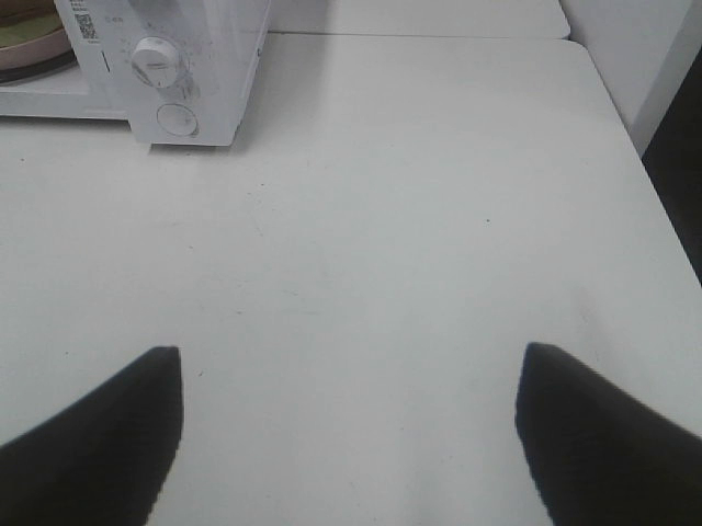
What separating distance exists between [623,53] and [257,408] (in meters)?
0.530

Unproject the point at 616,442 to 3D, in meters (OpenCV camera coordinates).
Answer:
(0.040, 0.030, 0.083)

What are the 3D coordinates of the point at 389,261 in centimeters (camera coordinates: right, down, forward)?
(3.3, 1.7, 45.4)

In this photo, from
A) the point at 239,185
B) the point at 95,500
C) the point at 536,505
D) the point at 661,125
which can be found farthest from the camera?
the point at 661,125

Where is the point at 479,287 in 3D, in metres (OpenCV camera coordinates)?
(0.103, 0.037, 0.437)

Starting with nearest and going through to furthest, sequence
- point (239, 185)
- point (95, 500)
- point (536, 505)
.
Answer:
point (95, 500), point (536, 505), point (239, 185)

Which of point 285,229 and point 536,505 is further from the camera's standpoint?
point 285,229

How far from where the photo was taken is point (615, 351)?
0.401 metres

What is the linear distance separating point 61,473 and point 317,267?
377 millimetres

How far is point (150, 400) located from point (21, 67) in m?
0.555

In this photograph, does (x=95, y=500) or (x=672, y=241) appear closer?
(x=95, y=500)

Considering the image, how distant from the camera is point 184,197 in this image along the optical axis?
0.503 m

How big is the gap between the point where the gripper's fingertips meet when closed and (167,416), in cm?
3.8

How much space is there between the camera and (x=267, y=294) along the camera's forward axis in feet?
1.413

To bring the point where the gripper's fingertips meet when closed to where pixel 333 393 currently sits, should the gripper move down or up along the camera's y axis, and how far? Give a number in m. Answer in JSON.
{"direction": "down", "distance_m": 0.073}

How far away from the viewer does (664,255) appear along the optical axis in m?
0.463

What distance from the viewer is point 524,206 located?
500 millimetres

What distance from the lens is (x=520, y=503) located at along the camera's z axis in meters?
0.330

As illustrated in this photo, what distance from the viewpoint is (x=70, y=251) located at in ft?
1.505

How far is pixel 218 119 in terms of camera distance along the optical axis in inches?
19.93

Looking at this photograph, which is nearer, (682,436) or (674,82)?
(682,436)

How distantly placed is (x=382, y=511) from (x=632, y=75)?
1.648 feet

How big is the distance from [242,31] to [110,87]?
0.142 metres

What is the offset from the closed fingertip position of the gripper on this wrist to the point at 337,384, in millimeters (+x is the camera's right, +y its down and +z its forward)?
(-9, 68, 260)

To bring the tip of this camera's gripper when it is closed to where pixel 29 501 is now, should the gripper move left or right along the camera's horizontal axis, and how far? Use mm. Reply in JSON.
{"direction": "left", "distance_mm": 37}

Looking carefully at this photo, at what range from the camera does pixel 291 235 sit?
0.473 m
